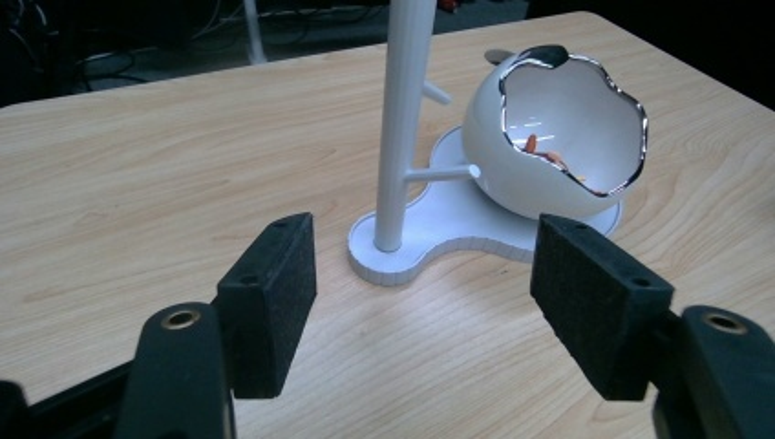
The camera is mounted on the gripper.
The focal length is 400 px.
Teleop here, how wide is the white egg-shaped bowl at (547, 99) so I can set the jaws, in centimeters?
12.2

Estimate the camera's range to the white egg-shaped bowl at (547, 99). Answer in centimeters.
33.0

